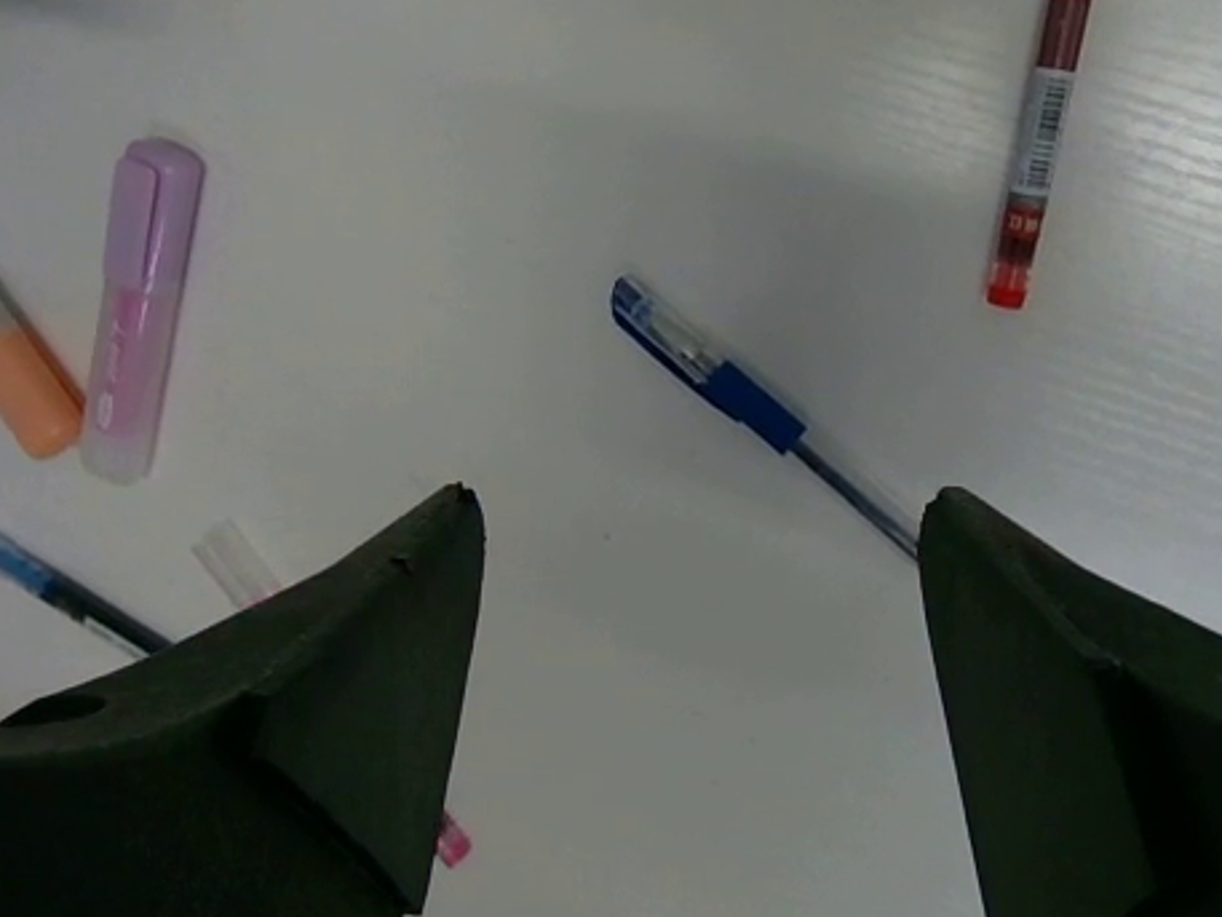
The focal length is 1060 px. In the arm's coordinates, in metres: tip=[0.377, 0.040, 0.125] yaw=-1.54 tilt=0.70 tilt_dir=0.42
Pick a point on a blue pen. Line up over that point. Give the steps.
Blue pen: pixel (742, 399)
Going straight down, the gripper lands at: (862, 330)
Gap right in the image ~ -0.032 m
Gap up in the image ~ -0.019 m
Image right, in the arm's axes = (cos(yaw), sin(yaw)) = (cos(-1.54), sin(-1.54)) = (0.031, -1.000)
Image up, in the arm's axes = (-sin(yaw), cos(yaw)) = (1.000, 0.031)
Move = gap right * image right + gap up * image up = -0.032 * (0.031, -1.000) + (-0.019) * (1.000, 0.031) = (-0.020, 0.031) m
Target = tip + move = (0.377, 0.040) + (-0.020, 0.031) = (0.357, 0.071) m
Length of the move = sqrt((-0.020)**2 + 0.031**2) = 0.037 m
Lined up to begin with (within 0.02 m)? 0.037 >= 0.02, so no
